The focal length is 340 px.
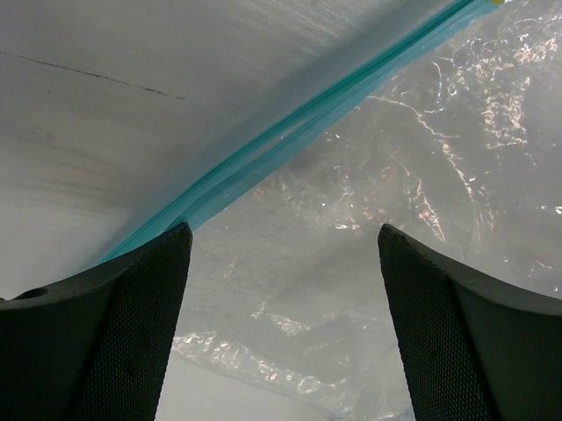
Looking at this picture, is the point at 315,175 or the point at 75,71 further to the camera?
the point at 315,175

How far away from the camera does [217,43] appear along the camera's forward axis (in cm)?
13.2

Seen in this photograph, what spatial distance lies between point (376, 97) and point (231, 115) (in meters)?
0.07

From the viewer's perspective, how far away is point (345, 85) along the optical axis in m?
0.15

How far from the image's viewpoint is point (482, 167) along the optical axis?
189mm

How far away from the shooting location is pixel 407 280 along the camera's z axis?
0.397 ft

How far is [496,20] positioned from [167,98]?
0.490 feet

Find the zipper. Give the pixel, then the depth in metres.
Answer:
(298,122), 0.152 metres

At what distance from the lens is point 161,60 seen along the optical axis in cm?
13.2

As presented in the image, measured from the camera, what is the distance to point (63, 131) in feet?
0.46

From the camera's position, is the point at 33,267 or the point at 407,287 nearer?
the point at 407,287

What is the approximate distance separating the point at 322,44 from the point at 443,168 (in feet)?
0.33

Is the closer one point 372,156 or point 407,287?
point 407,287

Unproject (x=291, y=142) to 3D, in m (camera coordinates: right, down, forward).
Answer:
(0.008, -0.028, 0.157)

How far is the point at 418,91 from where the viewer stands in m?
0.16

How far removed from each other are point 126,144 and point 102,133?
1.0 cm

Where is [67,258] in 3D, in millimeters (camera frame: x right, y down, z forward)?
(-107, 30, 175)

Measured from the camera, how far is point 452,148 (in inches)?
7.10
